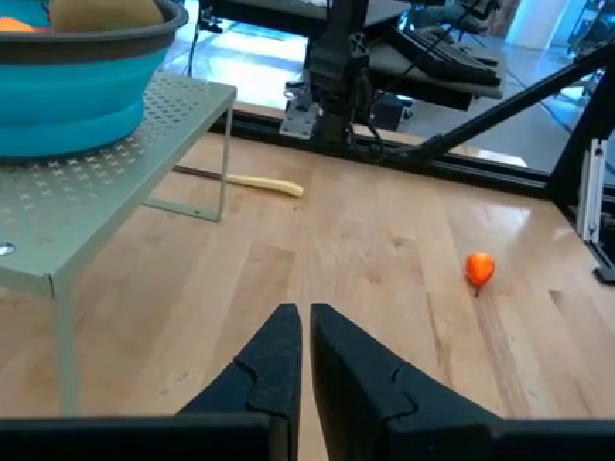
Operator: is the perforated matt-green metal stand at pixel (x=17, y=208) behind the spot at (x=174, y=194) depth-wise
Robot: No
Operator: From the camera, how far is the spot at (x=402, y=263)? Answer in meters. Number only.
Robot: 0.524
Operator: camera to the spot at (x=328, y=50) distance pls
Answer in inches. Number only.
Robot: 26.7
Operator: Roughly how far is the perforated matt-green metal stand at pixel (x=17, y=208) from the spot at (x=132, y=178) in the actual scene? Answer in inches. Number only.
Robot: 2.6
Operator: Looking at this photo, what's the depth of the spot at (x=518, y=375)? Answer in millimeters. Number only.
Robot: 410
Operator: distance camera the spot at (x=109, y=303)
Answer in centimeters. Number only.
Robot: 37.9
